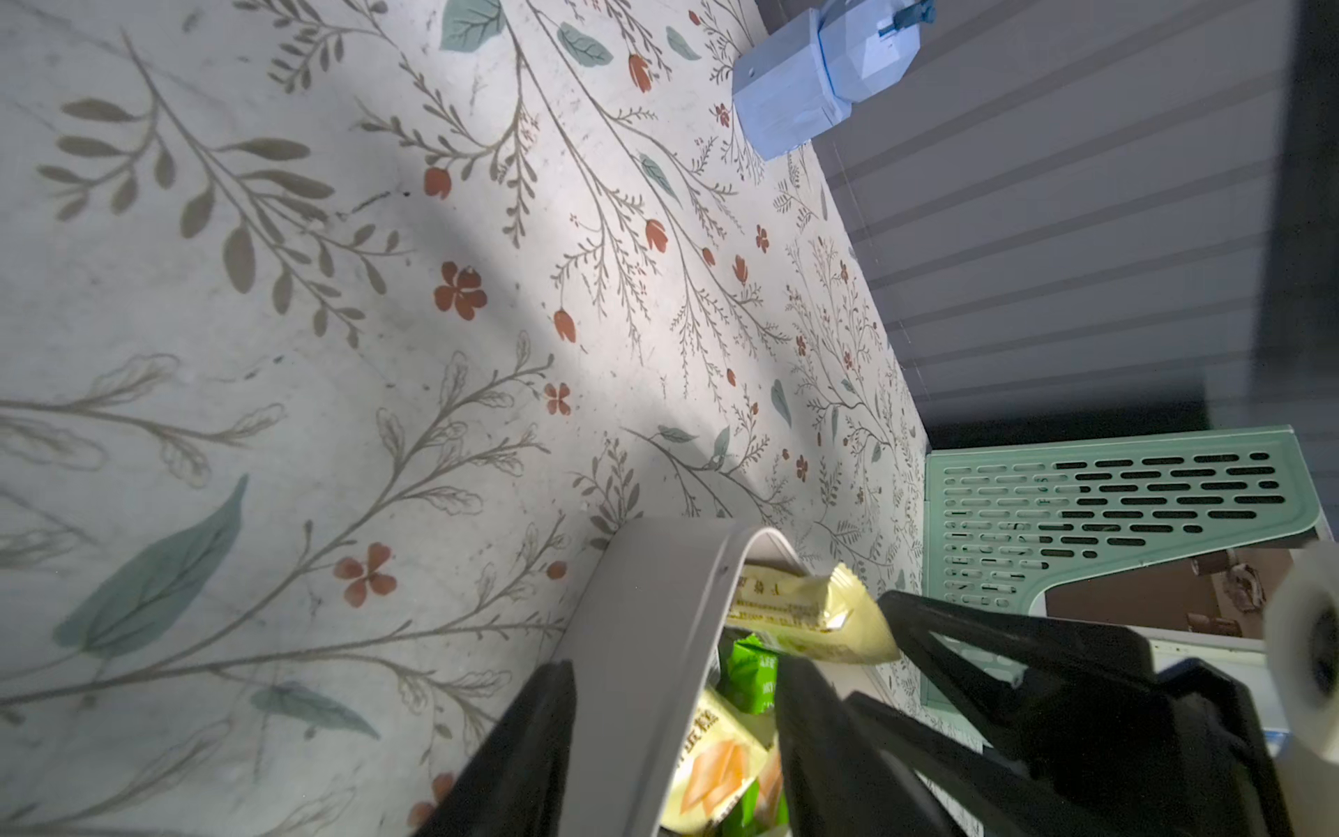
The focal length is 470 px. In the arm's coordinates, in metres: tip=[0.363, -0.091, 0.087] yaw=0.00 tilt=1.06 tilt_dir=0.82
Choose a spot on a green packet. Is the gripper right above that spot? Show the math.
Green packet: at (750, 664)
Spot straight below the gripper: (483, 637)
Gap right in the picture ≈ 0.108 m
Gap up in the picture ≈ -0.023 m
Picture right, in the arm's axes = (cos(yaw), sin(yaw)) = (cos(0.00), sin(0.00)) = (1.000, 0.000)
Picture up, in the arm's axes = (-sin(yaw), cos(yaw)) = (0.000, 1.000)
Move = gap right × picture right + gap up × picture up = 0.108 × (1.000, 0.000) + (-0.023) × (0.000, 1.000) = (0.108, -0.023) m
New position = tip + move = (0.363, -0.091) + (0.108, -0.023) = (0.471, -0.114) m
Distance to move = √(0.108² + (-0.023)²) = 0.110 m
Lined up (within 0.02 m)? 0.110 ≥ 0.02, so no
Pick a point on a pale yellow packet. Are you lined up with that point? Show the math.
Pale yellow packet: at (816, 617)
Spot straight below the gripper: (483, 637)
Gap right in the picture ≈ 0.079 m
Gap up in the picture ≈ 0.002 m
Picture right, in the arm's axes = (cos(yaw), sin(yaw)) = (cos(0.00), sin(0.00)) = (1.000, 0.000)
Picture up, in the arm's axes = (-sin(yaw), cos(yaw)) = (0.000, 1.000)
Move = gap right × picture right + gap up × picture up = 0.079 × (1.000, 0.000) + 0.002 × (0.000, 1.000) = (0.079, 0.002) m
New position = tip + move = (0.363, -0.091) + (0.079, 0.002) = (0.442, -0.089) m
Distance to move = √(0.079² + 0.002²) = 0.079 m
Lined up (within 0.02 m)? 0.079 ≥ 0.02, so no
